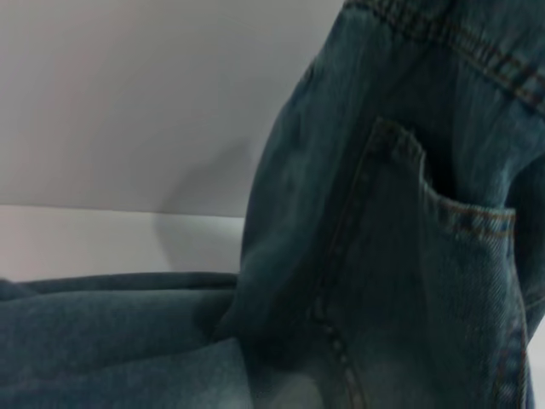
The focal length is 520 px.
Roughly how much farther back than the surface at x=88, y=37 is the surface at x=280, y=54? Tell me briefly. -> Estimated 0.058m.
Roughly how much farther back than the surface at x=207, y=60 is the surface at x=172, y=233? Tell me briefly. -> Estimated 0.057m.
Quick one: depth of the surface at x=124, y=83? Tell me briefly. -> Around 0.287m.
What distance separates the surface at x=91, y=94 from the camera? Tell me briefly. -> It's 0.283m away.
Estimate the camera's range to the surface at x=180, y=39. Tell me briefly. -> The depth is 0.282m.
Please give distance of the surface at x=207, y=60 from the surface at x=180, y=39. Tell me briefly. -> I get 0.022m.
